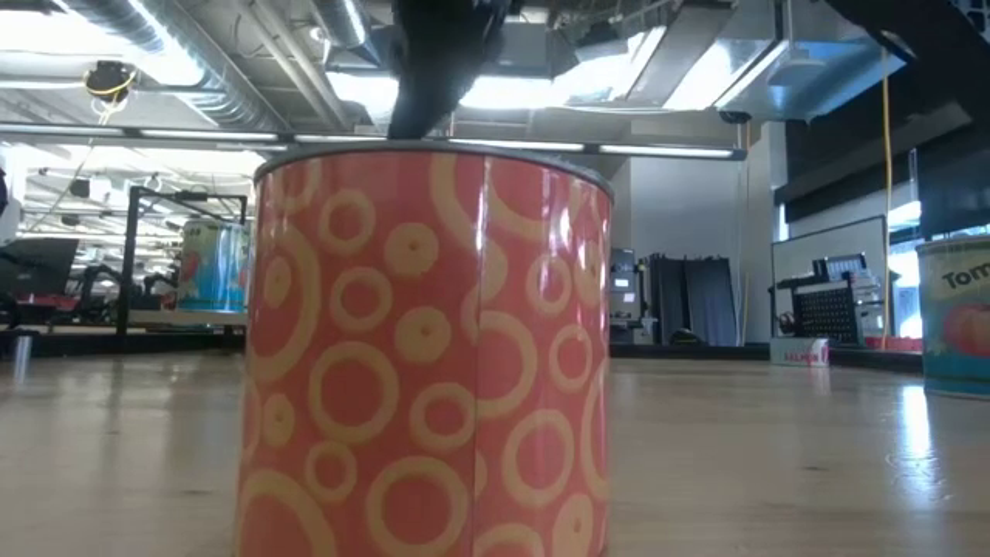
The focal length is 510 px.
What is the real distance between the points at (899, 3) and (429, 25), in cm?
33.5
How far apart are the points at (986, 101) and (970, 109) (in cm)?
1.1
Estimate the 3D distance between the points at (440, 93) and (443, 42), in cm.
2.9
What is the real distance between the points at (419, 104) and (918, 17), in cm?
35.8
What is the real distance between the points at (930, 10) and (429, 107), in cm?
35.3
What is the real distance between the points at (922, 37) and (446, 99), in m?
0.352
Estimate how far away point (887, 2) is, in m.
0.360
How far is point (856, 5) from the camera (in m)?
0.375
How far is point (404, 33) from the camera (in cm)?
28.1
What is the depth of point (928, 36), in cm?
36.0
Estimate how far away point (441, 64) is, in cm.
28.5
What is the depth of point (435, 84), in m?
0.285
